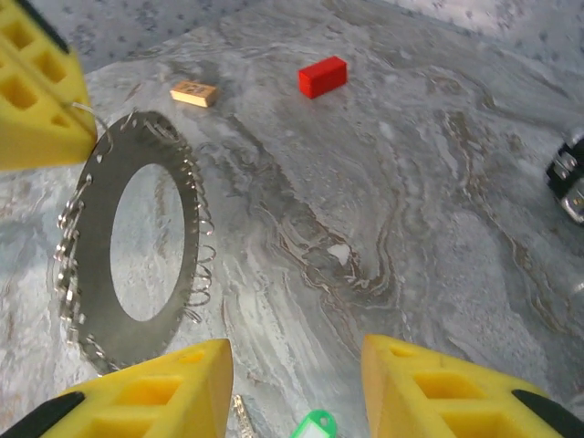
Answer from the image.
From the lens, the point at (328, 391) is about 24.9 cm away.
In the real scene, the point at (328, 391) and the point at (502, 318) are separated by 14.4 cm, point to point.
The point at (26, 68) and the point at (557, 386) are 33.8 cm apart.
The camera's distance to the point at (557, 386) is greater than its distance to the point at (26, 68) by 11.4 cm.
